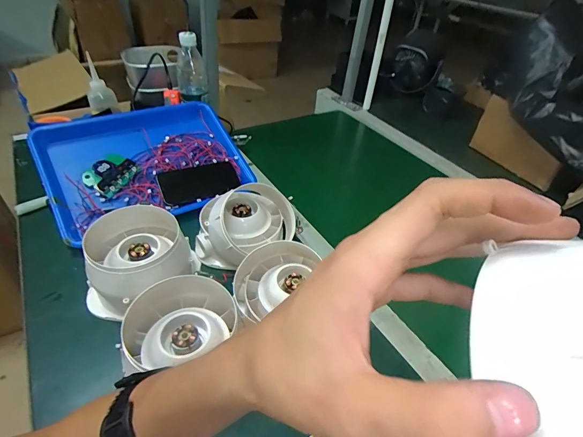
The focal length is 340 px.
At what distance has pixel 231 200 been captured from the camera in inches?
21.14

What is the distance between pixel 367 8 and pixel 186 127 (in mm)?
563

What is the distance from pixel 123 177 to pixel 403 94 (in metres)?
0.92

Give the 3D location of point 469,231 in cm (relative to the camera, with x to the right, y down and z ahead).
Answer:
(8.0, 0.6, 15.4)

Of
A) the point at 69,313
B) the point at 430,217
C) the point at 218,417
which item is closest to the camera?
the point at 430,217

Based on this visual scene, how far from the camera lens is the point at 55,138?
601 millimetres

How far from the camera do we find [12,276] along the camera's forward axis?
100.2 centimetres

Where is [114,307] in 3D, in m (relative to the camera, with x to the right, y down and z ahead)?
(-0.241, 0.122, 0.468)

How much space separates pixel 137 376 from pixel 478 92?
104.6 cm

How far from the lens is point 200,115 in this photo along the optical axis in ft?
2.37

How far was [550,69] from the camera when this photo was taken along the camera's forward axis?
2.120 feet

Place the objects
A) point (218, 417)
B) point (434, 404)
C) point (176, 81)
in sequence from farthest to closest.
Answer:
point (176, 81), point (218, 417), point (434, 404)

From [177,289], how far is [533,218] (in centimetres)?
37.9

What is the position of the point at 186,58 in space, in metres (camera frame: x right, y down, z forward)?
(-0.220, -0.336, 0.720)

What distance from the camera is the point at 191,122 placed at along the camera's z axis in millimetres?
719

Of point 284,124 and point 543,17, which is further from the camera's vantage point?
point 284,124

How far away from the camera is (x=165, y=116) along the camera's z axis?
68.4 cm

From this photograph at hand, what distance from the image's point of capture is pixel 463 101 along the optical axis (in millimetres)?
997

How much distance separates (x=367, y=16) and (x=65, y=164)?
792mm

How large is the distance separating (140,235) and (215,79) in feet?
1.46

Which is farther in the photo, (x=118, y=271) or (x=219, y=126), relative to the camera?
(x=219, y=126)

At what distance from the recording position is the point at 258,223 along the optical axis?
0.52m

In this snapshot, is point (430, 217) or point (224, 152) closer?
point (430, 217)
